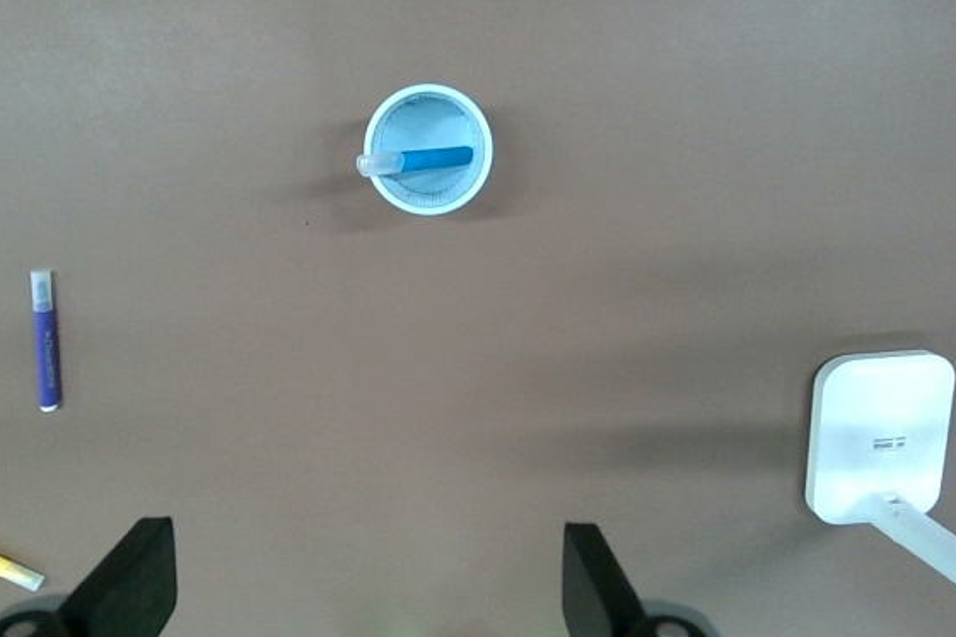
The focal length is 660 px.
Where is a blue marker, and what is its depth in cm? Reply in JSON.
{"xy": [48, 376], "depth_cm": 59.9}
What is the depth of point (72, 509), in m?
0.642
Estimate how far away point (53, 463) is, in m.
0.631
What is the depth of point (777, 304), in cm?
58.6
